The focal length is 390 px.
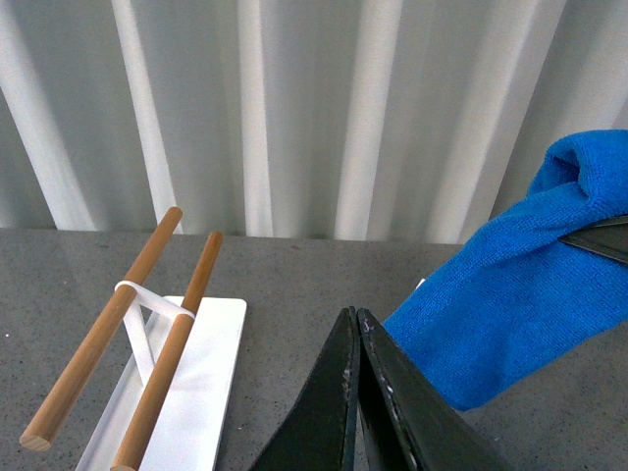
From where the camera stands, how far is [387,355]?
0.079 metres

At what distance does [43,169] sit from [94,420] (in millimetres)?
384

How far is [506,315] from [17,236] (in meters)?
0.674

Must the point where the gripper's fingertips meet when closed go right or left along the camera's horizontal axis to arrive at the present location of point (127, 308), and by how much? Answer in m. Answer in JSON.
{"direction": "left", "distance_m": 0.144}

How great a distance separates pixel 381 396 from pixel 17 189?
72.4 cm

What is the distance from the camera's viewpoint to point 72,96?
51.1 centimetres

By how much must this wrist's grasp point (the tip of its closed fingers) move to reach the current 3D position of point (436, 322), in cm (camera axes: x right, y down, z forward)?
(5.9, 2.3, 11.3)

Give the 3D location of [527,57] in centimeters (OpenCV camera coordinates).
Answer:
(25.8, -22.2, 46.8)

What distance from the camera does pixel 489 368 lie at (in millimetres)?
225

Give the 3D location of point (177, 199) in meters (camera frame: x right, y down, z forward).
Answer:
(-0.201, -0.061, 0.576)

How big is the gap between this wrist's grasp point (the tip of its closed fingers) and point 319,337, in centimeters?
35.9

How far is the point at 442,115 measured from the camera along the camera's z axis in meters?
0.545

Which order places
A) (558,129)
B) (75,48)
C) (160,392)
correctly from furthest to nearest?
(558,129)
(75,48)
(160,392)

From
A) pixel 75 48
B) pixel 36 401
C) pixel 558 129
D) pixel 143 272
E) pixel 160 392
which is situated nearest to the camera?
pixel 160 392

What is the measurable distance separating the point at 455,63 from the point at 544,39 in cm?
10.0

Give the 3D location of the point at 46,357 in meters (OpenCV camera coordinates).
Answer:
(-0.280, 0.122, 0.406)

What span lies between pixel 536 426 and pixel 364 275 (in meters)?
0.267

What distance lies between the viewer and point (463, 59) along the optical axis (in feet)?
1.631

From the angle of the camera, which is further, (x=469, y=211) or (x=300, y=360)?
(x=469, y=211)

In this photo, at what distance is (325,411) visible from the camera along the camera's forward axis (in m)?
0.064

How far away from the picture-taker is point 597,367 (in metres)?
0.436

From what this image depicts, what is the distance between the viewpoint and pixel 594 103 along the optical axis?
51.5cm

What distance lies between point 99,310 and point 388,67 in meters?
0.456

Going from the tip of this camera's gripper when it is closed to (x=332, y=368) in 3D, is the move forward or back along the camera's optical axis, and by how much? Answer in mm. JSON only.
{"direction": "back", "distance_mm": 27}

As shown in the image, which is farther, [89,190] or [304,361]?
[89,190]

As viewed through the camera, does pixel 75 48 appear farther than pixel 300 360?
Yes

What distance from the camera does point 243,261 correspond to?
0.571 meters
